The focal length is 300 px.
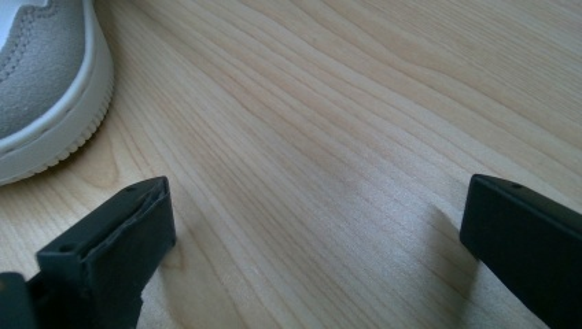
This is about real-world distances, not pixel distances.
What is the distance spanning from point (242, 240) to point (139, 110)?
0.229 feet

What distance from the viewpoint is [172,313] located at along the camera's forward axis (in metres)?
0.087

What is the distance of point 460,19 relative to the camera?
14.7 cm

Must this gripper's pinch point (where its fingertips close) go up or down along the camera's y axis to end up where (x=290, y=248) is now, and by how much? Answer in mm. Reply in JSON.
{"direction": "down", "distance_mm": 21}

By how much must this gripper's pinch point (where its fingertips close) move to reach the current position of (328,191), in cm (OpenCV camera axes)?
(0.5, 0.3, -0.7)

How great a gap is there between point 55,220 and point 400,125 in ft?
0.423

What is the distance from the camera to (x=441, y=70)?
0.132m

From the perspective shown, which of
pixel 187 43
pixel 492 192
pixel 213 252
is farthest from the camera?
pixel 187 43

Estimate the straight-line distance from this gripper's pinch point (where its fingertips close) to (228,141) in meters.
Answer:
0.036

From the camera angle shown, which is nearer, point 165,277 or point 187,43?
point 165,277

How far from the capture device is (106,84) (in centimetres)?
11.8

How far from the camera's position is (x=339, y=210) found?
10.2 centimetres

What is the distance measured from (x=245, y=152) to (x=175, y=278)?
0.159ft

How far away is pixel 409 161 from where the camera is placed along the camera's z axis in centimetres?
11.1

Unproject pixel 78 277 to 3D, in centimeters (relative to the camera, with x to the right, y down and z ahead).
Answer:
(-3.6, 1.9, 5.0)

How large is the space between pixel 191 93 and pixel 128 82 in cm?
2.9

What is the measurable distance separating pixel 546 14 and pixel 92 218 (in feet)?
0.685

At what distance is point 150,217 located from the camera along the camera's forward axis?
71 mm

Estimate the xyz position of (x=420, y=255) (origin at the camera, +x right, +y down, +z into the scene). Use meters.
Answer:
(0.042, 0.029, 0.095)

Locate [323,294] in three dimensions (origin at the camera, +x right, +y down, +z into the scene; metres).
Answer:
(0.010, 0.039, 0.090)

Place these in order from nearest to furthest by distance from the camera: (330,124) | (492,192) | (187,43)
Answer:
(492,192) → (330,124) → (187,43)

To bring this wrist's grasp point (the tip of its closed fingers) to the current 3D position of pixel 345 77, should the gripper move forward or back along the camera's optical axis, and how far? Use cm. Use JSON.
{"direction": "forward", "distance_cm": 1.8}

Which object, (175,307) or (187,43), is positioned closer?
(175,307)

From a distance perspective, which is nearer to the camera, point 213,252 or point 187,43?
point 213,252

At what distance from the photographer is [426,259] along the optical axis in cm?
9.5

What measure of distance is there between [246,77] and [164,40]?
0.047 m

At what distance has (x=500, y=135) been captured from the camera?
116 mm
